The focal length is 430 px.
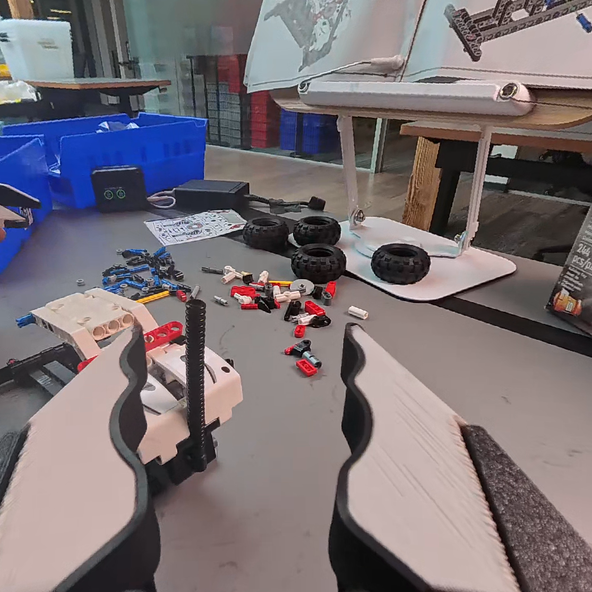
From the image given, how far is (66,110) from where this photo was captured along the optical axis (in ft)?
11.053

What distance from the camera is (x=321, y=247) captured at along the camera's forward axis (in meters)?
0.476

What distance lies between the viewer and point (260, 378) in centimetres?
30.2

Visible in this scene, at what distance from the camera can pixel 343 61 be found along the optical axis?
447 millimetres

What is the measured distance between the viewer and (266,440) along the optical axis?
0.246 m

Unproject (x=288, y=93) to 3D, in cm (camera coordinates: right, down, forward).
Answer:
(-1.4, -20.8, 50.4)

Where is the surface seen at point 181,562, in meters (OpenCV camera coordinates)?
(-0.052, 0.122, 0.172)

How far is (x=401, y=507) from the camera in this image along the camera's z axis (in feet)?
0.232

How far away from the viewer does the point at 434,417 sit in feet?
0.312

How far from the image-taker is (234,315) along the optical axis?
38.6 centimetres

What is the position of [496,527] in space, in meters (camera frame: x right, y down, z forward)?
(0.033, 0.039, 0.069)

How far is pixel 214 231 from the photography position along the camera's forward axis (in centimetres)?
58.5
